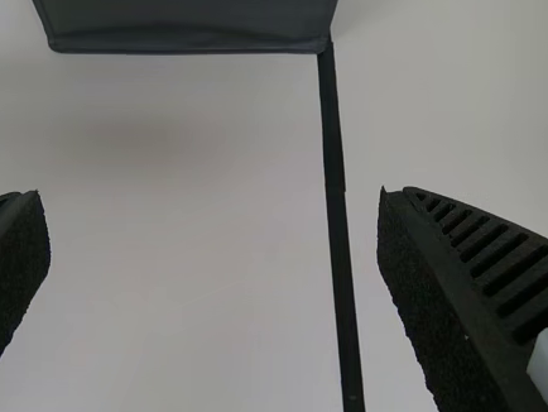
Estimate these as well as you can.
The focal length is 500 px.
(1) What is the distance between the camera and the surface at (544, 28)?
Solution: 57.4 cm
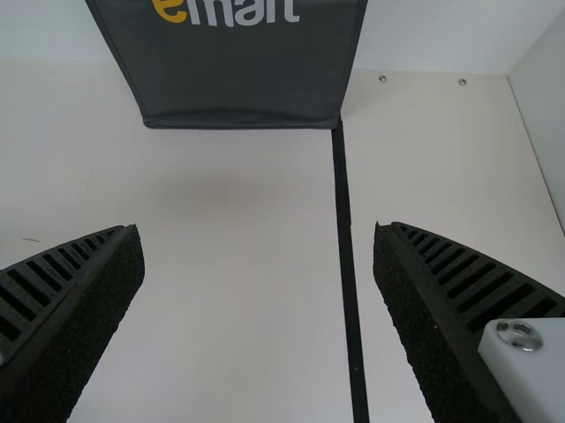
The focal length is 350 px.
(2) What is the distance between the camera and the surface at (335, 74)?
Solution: 44.5 cm
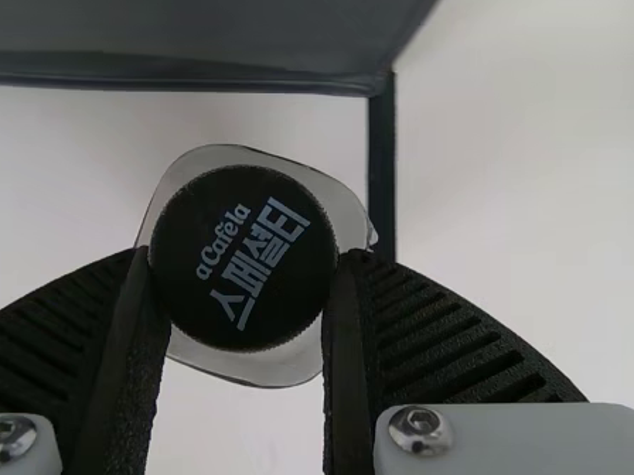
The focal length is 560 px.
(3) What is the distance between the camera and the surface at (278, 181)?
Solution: 10.9 cm
